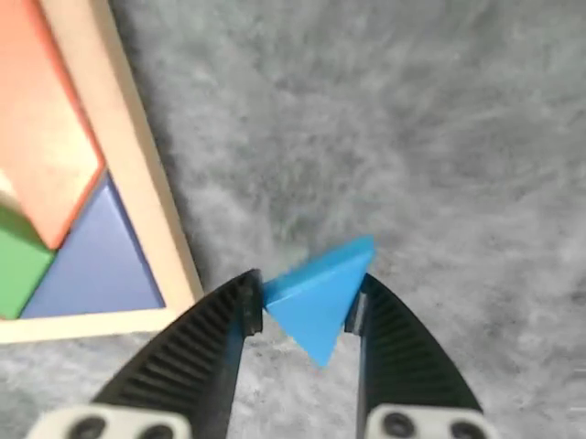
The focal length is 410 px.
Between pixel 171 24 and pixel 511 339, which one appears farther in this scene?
pixel 511 339

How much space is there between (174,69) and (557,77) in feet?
0.309

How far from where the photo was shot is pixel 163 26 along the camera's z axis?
3.84 inches

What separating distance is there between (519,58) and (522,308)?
9.0 centimetres

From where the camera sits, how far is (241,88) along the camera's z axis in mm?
106

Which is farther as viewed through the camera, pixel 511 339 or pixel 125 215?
pixel 511 339

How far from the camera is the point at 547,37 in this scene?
9.7 cm

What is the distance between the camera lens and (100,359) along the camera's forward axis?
169 millimetres

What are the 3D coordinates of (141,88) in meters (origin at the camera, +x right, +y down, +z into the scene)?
(-0.037, -0.032, 0.106)

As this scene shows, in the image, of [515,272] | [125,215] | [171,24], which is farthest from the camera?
[515,272]

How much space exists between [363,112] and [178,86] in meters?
0.048

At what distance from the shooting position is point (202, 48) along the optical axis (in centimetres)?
10.1

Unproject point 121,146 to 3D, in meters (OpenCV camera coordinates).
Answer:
(-0.042, -0.017, 0.105)

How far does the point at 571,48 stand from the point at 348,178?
0.062 m

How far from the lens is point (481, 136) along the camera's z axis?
0.366 feet

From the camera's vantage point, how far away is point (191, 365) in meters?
0.089

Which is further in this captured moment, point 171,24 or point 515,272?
point 515,272

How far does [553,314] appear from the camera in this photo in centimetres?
14.9

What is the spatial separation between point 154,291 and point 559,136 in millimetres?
126

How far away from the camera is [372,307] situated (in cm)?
11.0

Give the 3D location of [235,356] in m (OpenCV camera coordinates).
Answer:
(-0.013, 0.035, 0.104)

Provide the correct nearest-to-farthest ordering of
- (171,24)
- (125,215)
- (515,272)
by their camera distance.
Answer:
(171,24) → (125,215) → (515,272)
